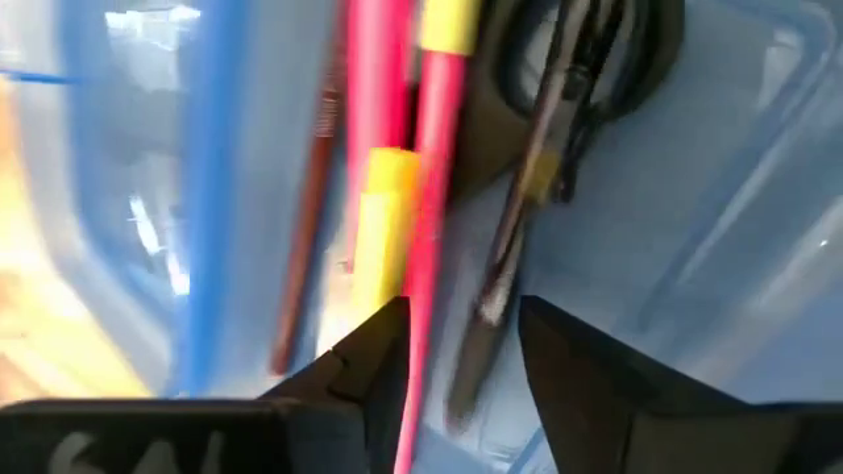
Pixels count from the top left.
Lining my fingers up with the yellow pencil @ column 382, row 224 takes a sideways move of 0.8 inches to the left.
